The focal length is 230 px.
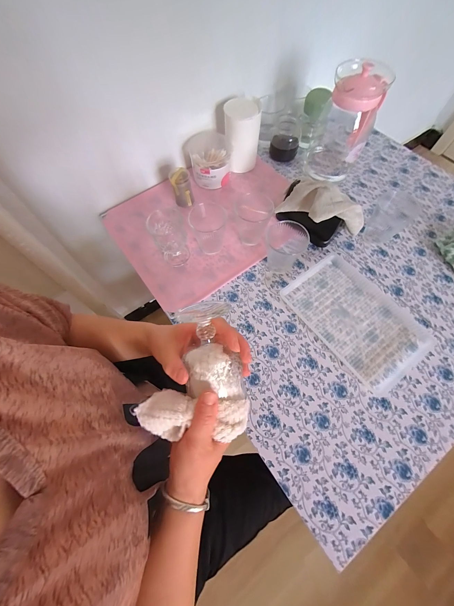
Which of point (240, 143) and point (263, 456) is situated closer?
point (263, 456)

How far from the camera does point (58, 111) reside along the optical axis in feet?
1.183

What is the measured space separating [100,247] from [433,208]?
864 millimetres

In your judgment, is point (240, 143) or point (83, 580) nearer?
point (83, 580)

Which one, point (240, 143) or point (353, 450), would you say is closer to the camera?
point (353, 450)

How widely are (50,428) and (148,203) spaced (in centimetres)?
50.0

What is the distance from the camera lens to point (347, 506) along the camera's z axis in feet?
1.104

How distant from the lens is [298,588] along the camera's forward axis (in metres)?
0.692

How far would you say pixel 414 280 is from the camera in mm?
485

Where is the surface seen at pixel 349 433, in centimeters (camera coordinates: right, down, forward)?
(19.8, 21.2, 37.4)

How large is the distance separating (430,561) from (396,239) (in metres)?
1.009

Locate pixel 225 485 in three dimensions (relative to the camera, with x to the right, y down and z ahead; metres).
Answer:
(-0.004, 0.345, 0.431)

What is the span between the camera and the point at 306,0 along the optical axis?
57.8 centimetres

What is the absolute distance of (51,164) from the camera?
17.81 inches

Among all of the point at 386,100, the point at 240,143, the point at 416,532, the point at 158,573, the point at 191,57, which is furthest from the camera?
the point at 386,100

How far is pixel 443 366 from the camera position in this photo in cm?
41.3

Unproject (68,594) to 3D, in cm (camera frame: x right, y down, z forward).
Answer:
(-9.8, 17.9, 13.8)

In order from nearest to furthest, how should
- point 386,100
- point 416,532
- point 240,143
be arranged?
point 240,143 < point 416,532 < point 386,100

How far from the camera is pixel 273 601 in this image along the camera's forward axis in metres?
0.689

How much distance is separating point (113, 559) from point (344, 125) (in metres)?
0.971

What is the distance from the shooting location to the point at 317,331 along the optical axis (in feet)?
1.442

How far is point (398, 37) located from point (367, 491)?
150.5 centimetres

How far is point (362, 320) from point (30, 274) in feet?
2.021
